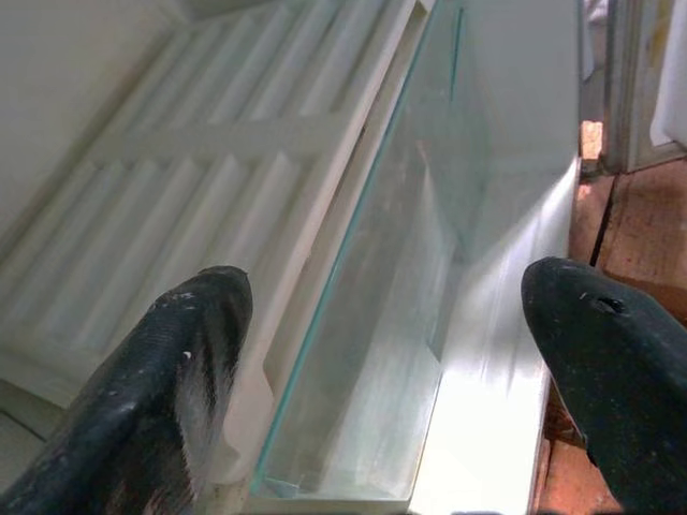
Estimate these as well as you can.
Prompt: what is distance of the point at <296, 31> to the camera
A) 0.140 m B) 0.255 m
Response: B

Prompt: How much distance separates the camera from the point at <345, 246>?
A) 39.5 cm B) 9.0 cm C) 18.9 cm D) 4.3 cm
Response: C

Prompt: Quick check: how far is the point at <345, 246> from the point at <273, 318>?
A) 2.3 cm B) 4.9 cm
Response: B

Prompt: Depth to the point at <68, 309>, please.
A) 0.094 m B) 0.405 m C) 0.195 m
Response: C

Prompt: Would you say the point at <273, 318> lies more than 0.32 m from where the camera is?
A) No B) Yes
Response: A

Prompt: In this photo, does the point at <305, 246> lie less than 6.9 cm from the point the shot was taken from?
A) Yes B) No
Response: B

